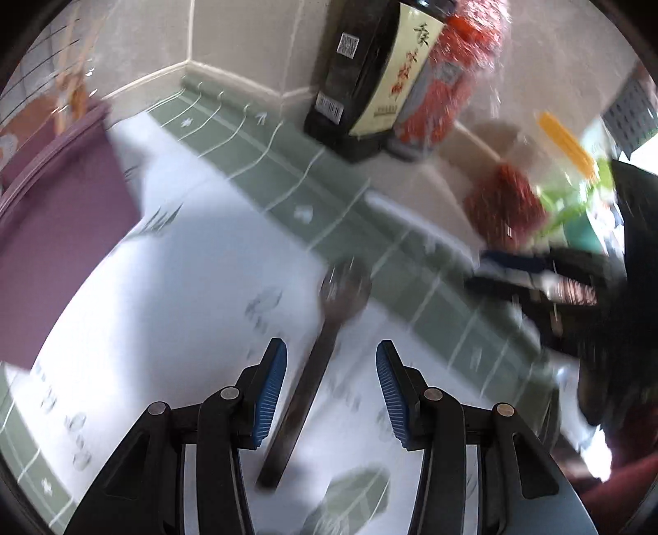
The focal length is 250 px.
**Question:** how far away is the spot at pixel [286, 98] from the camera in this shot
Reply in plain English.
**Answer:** The distance between the lens and the spot at pixel [286, 98] is 0.190 m.

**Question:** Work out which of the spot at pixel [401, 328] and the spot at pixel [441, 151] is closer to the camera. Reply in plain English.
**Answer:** In this photo, of the spot at pixel [401, 328] and the spot at pixel [441, 151], the one closer to the camera is the spot at pixel [401, 328].

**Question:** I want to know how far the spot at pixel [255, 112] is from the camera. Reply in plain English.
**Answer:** Along the camera's viewing axis, the spot at pixel [255, 112] is 0.197 m out.

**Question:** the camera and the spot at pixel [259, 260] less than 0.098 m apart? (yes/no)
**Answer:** No

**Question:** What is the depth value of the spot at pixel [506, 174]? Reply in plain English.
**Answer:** The range from the camera to the spot at pixel [506, 174] is 0.204 m.

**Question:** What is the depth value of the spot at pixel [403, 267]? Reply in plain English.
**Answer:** The depth of the spot at pixel [403, 267] is 0.197 m.

